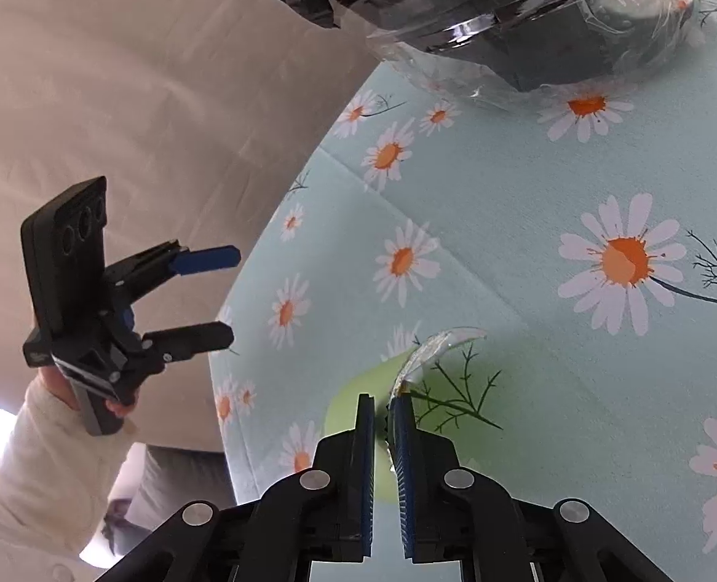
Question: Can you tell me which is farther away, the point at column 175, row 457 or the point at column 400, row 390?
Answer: The point at column 175, row 457

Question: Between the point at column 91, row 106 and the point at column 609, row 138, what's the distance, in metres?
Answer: Approximately 0.62 meters

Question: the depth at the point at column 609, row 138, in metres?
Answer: Approximately 0.15 meters

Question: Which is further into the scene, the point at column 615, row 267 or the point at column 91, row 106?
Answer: The point at column 91, row 106

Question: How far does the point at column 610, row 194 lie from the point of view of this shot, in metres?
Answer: Approximately 0.14 meters

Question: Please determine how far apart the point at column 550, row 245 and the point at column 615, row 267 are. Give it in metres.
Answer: Approximately 0.03 meters

